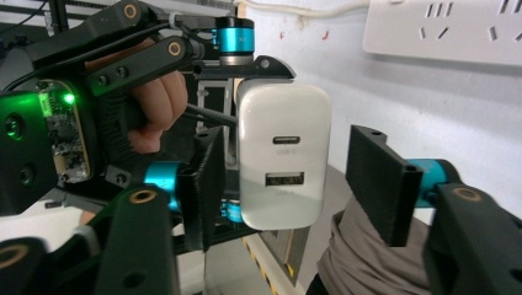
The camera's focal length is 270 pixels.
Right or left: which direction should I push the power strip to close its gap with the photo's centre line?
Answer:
left
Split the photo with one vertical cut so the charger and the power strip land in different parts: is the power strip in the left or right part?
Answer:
right
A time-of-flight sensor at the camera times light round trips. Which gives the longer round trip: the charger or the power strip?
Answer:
the power strip
